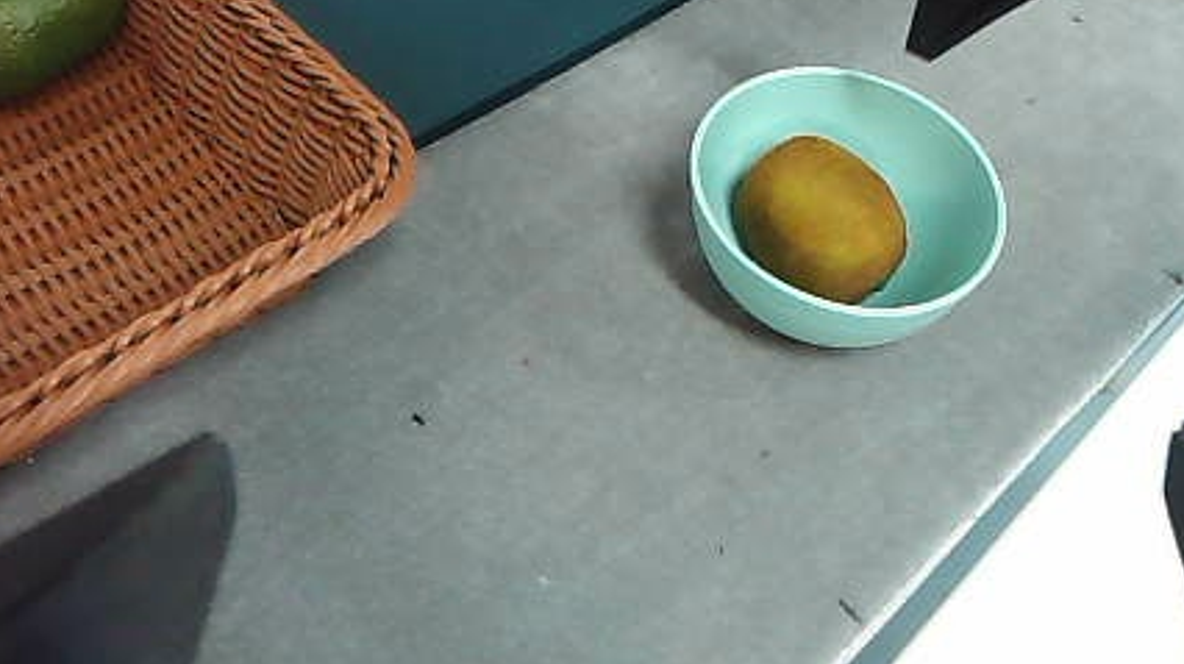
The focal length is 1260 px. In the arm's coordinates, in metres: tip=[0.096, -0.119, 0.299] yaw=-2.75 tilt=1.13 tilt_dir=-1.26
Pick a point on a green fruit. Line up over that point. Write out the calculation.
Green fruit: pixel (9, 9)
Spot straight below the gripper: below the image
Offset right in the image: about -0.214 m
Offset up in the image: about 0.284 m
Image right, in the arm's axes = (cos(yaw), sin(yaw)) = (cos(-2.75), sin(-2.75)) = (-0.924, -0.382)
Image up, in the arm's axes = (-sin(yaw), cos(yaw)) = (0.382, -0.924)
Move = offset right * image right + offset up * image up = -0.214 * (-0.924, -0.382) + 0.284 * (0.382, -0.924) = (0.306, -0.181) m
Target = tip + move = (0.096, -0.119) + (0.306, -0.181) = (0.402, -0.300) m
Distance to move = sqrt(0.306^2 + (-0.181)^2) = 0.356 m
Lined up already (within 0.02 m)? 0.356 >= 0.02, so no
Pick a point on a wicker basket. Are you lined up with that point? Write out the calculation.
Wicker basket: pixel (159, 187)
Spot straight below the gripper: below the image
Offset right in the image: about -0.162 m
Offset up in the image: about 0.250 m
Image right, in the arm's axes = (cos(yaw), sin(yaw)) = (cos(-2.75), sin(-2.75)) = (-0.924, -0.382)
Image up, in the arm's axes = (-sin(yaw), cos(yaw)) = (0.382, -0.924)
Move = offset right * image right + offset up * image up = -0.162 * (-0.924, -0.382) + 0.250 * (0.382, -0.924) = (0.245, -0.169) m
Target = tip + move = (0.096, -0.119) + (0.245, -0.169) = (0.341, -0.288) m
Distance to move = sqrt(0.245^2 + (-0.169)^2) = 0.298 m
Lined up (within 0.02 m)? 0.298 >= 0.02, so no
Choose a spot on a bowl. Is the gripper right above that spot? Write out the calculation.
Bowl: pixel (960, 176)
Spot straight below the gripper: below the image
Offset right in the image: about 0.138 m
Offset up in the image: about 0.275 m
Image right, in the arm's axes = (cos(yaw), sin(yaw)) = (cos(-2.75), sin(-2.75)) = (-0.924, -0.382)
Image up, in the arm's axes = (-sin(yaw), cos(yaw)) = (0.382, -0.924)
Move = offset right * image right + offset up * image up = 0.138 * (-0.924, -0.382) + 0.275 * (0.382, -0.924) = (-0.022, -0.307) m
Target = tip + move = (0.096, -0.119) + (-0.022, -0.307) = (0.074, -0.426) m
Distance to move = sqrt((-0.022)^2 + (-0.307)^2) = 0.308 m
Lined up (within 0.02 m)? 0.308 >= 0.02, so no
